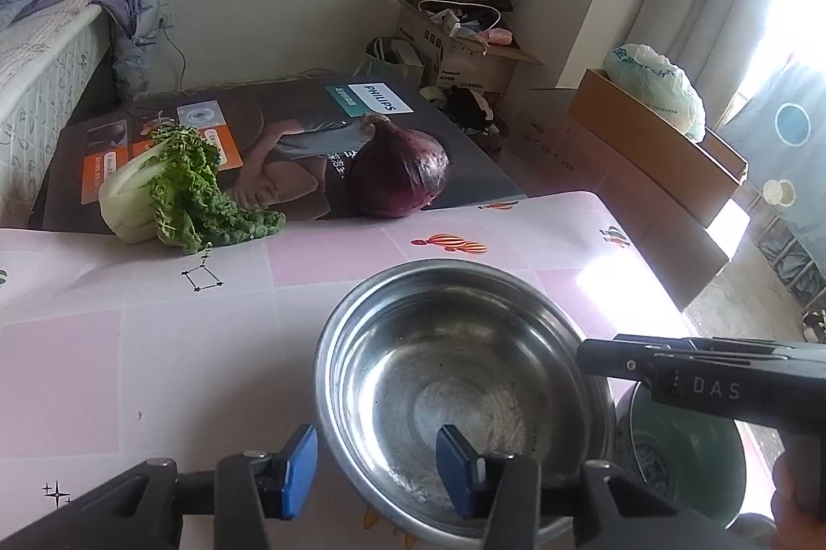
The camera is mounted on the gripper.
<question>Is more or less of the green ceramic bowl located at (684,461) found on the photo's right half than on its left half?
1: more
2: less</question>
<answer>1</answer>
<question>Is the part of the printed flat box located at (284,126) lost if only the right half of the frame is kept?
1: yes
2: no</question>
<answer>1</answer>
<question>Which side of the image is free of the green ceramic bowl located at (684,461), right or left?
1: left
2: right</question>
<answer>1</answer>
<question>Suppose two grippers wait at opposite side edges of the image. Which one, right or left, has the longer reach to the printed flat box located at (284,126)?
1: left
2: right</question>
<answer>2</answer>
